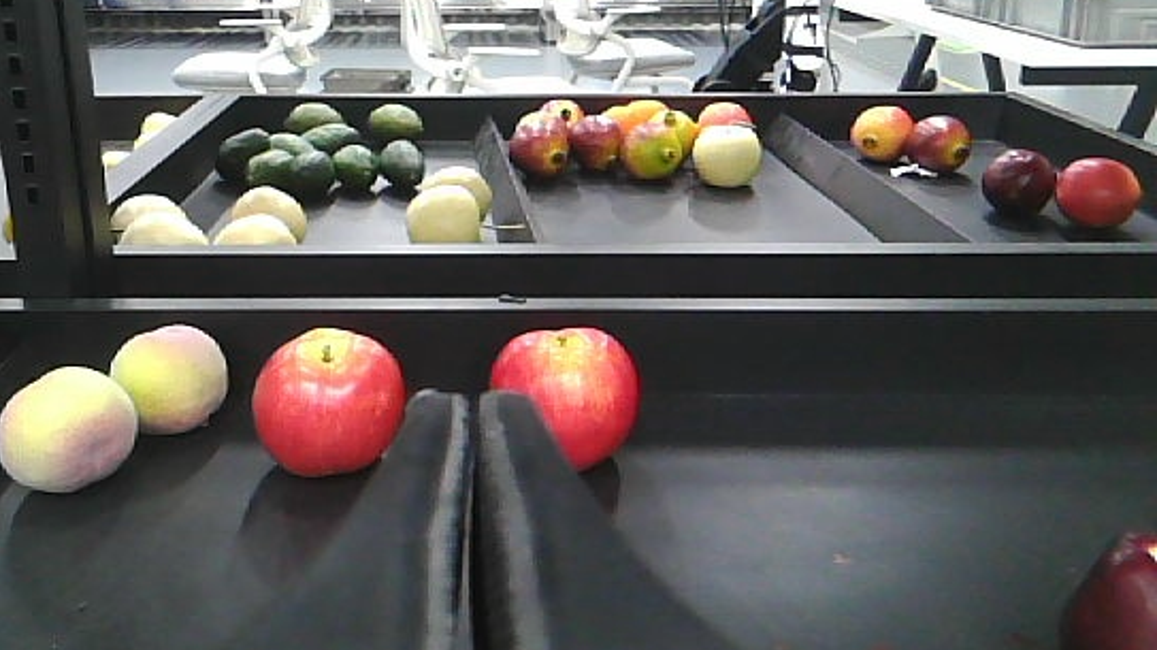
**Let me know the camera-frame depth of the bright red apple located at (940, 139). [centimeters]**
134.9cm.

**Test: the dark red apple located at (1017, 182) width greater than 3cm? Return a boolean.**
True

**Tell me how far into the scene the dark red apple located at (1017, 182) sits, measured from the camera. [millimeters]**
1177mm.

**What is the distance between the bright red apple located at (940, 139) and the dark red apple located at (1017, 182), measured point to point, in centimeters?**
18.2cm.

